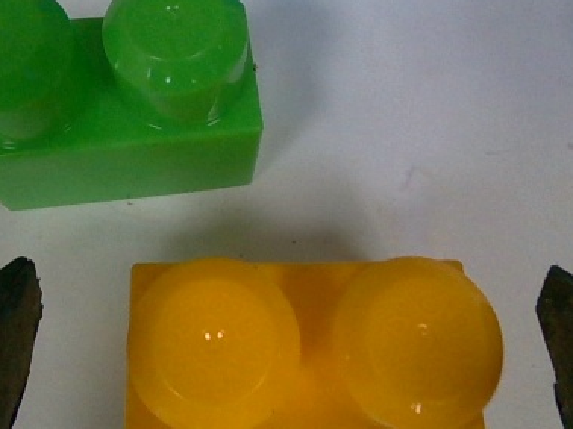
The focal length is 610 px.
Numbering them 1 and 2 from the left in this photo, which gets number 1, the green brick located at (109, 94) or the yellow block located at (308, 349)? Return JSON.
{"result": "the green brick"}
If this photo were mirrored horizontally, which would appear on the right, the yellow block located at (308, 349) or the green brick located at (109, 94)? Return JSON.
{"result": "the green brick"}
